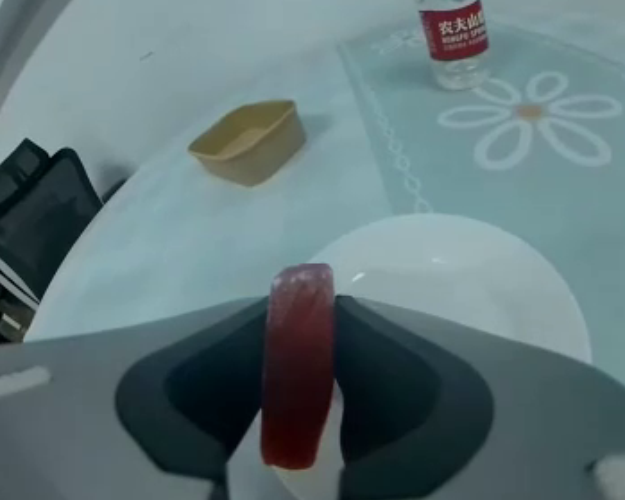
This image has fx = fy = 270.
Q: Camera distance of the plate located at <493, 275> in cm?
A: 13
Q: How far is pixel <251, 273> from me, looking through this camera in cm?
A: 21
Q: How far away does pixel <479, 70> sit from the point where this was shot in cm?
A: 21
